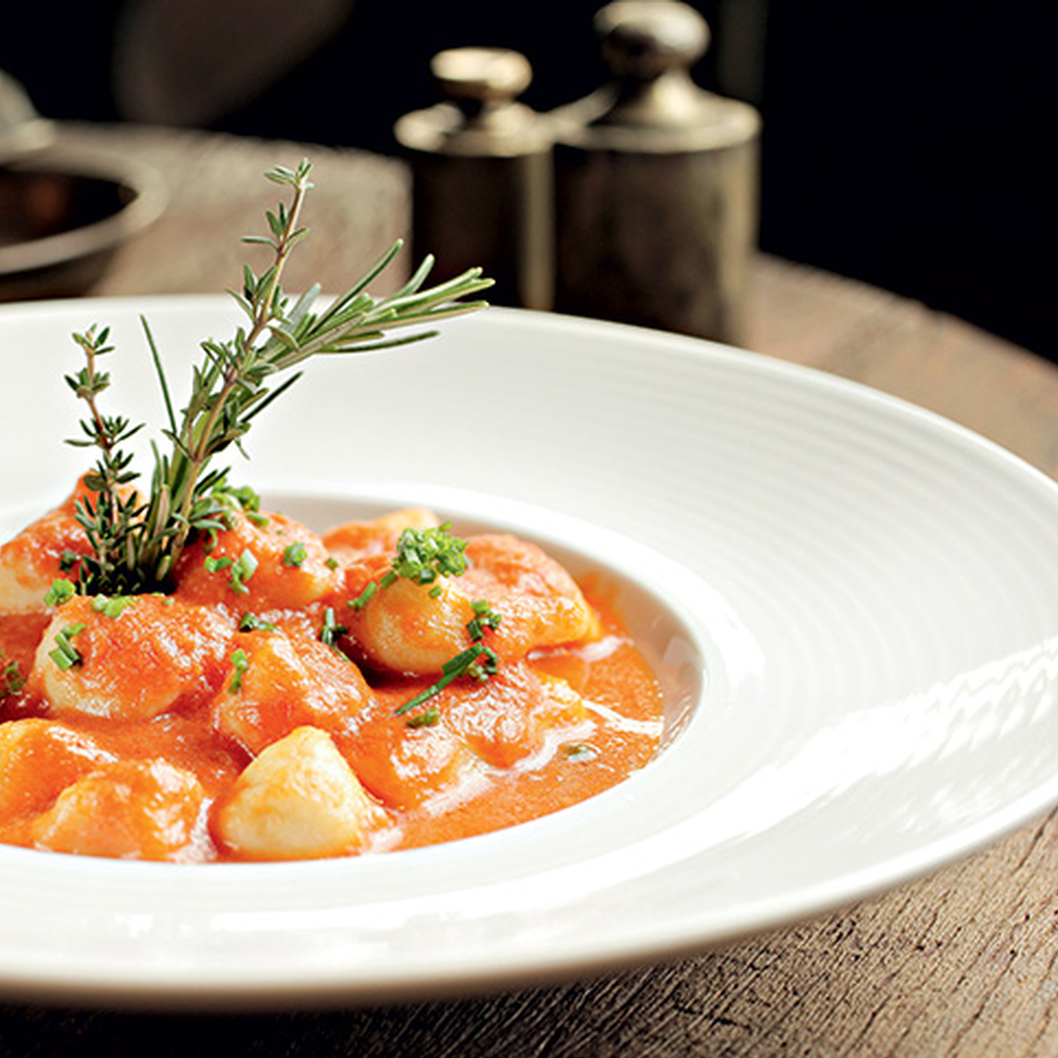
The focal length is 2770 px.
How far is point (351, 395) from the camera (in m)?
0.501
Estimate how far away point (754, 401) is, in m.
0.472
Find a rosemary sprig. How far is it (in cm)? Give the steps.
Location: (233, 397)
Opposite edges: (79, 585), (395, 244)
Size in pixels = √((395 − 79)² + (585 − 244)²) = 465 px
Physical size ≈ 7.0 cm
Depth = focal length × physical size / size in pixels = 2770 × 7.0 / 465 = 41.7 cm
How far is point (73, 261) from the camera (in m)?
0.561
